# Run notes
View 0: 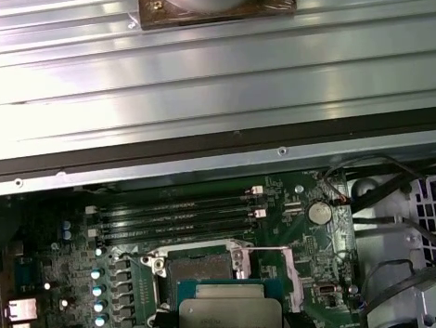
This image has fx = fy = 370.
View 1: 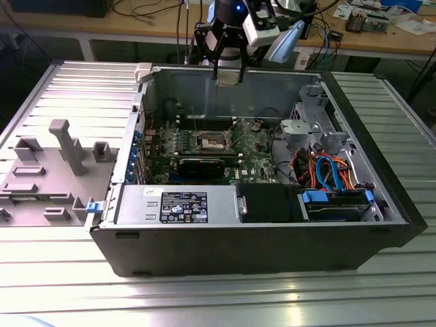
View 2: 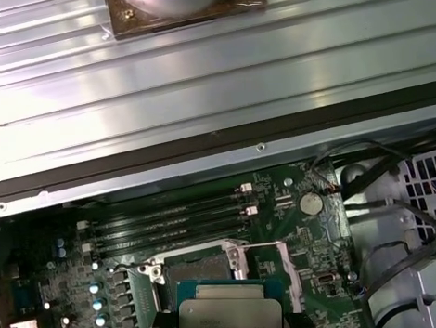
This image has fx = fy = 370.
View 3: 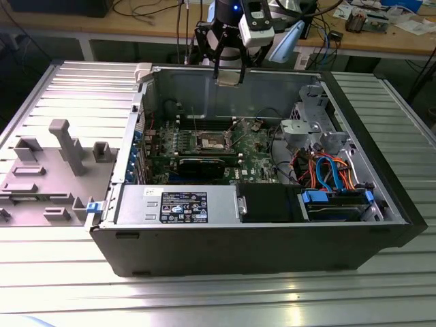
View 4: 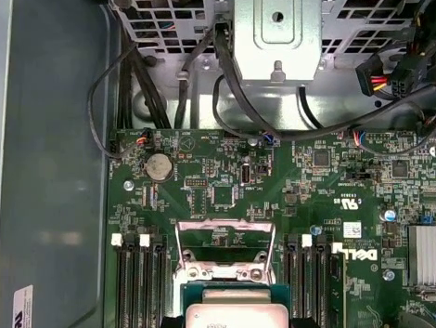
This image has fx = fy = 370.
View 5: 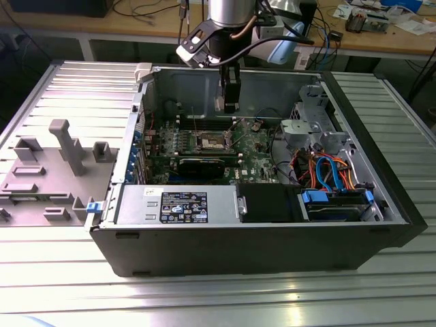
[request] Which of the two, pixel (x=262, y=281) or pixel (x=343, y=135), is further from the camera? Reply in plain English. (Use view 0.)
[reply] It would be pixel (x=343, y=135).
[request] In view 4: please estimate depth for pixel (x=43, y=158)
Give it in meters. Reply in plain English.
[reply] Pixel (x=43, y=158) sits about 0.182 m away.
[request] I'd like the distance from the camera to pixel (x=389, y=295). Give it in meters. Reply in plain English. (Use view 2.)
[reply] Around 0.335 m.
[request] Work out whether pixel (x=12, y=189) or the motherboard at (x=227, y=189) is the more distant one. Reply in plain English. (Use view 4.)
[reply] The motherboard at (x=227, y=189) is deeper.
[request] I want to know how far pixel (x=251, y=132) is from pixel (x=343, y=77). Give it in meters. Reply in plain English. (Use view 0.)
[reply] approx 0.224 m
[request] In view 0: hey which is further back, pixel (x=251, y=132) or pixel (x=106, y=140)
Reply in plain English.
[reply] Pixel (x=106, y=140) is the farther one.
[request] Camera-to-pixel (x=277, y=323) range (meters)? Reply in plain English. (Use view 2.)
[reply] 0.143 m from the camera.
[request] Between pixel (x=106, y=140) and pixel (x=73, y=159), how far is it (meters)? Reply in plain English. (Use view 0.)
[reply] The distance is about 0.182 m.
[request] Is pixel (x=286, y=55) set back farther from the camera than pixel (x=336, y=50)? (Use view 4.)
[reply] no
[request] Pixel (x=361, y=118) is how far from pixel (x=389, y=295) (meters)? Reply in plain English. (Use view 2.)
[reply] About 0.219 m apart.
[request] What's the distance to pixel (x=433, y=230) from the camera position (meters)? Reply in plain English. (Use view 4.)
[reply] Pixel (x=433, y=230) sits about 0.263 m away.
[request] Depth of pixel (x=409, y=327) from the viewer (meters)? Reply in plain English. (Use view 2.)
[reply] Looks like 0.331 m.
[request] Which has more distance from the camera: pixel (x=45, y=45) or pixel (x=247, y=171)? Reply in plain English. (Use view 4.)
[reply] Probably pixel (x=247, y=171).
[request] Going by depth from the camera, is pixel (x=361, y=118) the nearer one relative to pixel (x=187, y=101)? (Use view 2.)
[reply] yes
